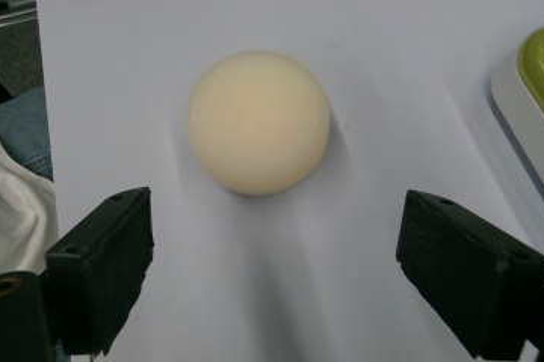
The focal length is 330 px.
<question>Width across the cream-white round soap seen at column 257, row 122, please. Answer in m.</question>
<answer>0.063 m</answer>
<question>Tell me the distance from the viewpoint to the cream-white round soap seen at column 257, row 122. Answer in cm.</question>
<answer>13.8 cm</answer>
